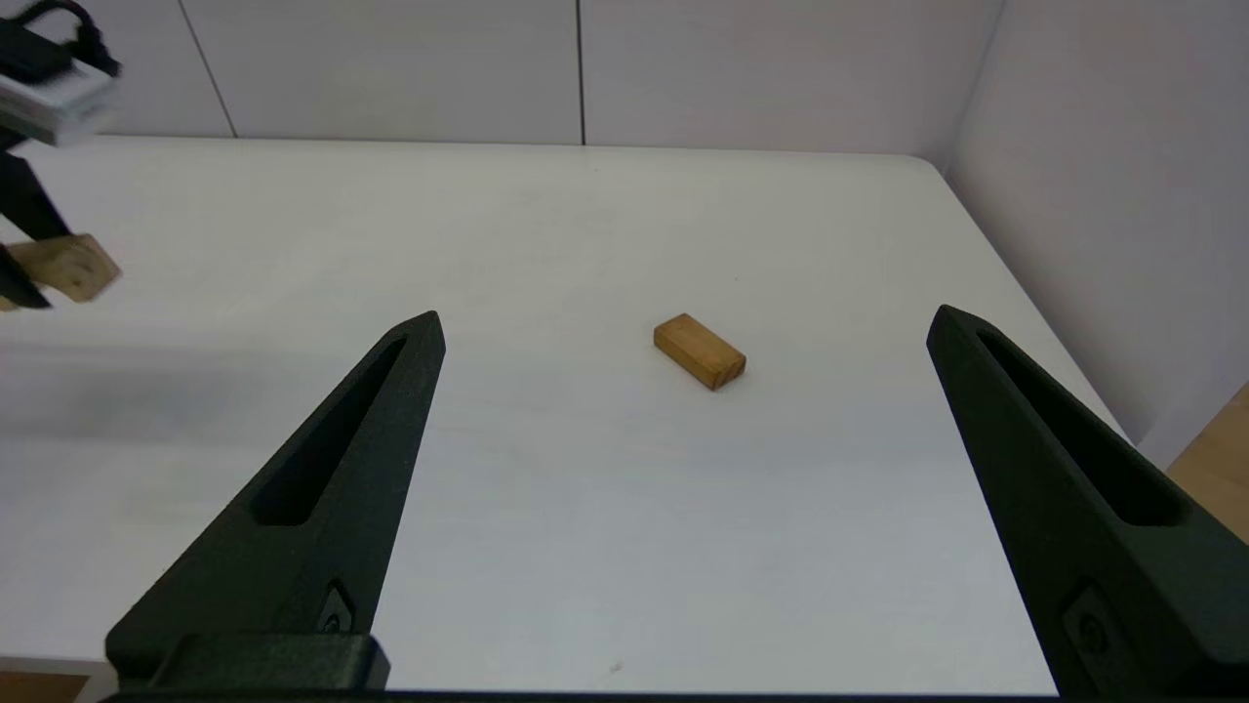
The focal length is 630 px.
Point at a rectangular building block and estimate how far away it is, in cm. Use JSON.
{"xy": [701, 350], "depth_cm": 43.4}
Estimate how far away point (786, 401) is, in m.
0.43
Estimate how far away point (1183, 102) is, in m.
0.41
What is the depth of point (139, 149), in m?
0.72
